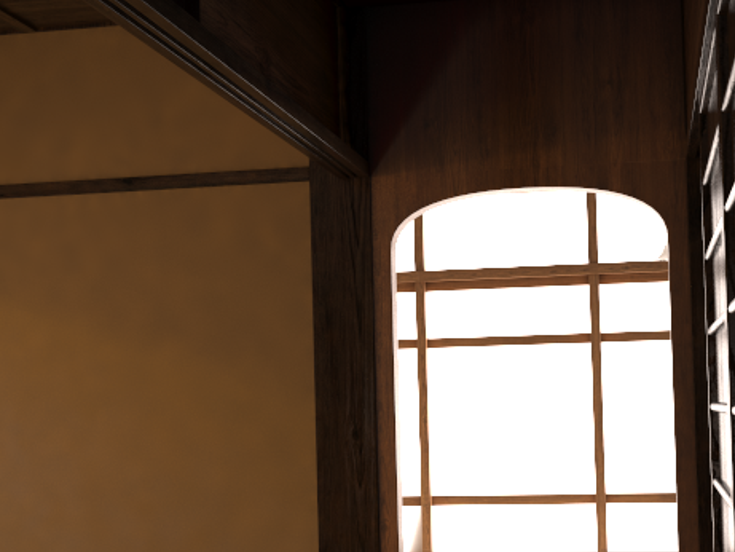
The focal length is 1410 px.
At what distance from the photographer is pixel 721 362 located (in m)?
3.34

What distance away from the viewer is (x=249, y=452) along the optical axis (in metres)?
4.84

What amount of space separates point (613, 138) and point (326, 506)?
5.12 ft

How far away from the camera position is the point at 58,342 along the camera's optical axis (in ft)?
16.4

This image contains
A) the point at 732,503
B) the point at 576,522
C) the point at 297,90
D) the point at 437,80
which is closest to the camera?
the point at 732,503

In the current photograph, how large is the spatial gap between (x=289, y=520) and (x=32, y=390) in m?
1.04

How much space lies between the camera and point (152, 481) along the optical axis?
16.1 feet

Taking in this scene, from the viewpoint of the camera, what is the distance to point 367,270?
481 cm

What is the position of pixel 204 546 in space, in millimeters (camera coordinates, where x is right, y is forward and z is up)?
(-563, 4848, -935)

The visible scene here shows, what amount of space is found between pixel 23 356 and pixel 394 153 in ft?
4.95

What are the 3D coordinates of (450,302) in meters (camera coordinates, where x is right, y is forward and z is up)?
(0.77, 13.17, -0.25)

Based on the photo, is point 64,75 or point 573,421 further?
point 573,421

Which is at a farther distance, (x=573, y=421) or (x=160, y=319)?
(x=573, y=421)

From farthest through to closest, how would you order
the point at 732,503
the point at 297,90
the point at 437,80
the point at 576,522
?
the point at 576,522, the point at 437,80, the point at 297,90, the point at 732,503

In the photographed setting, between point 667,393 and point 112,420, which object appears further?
point 667,393

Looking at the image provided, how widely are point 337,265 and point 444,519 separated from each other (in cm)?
842

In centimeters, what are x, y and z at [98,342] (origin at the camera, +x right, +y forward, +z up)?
(-95, 498, -23)

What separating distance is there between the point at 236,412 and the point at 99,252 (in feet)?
2.48

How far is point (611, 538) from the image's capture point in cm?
1269

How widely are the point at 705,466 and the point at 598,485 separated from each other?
4.22 m

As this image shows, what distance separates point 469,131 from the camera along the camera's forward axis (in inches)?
188

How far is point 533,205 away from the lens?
43.4 ft

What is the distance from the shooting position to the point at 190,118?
4.98 m
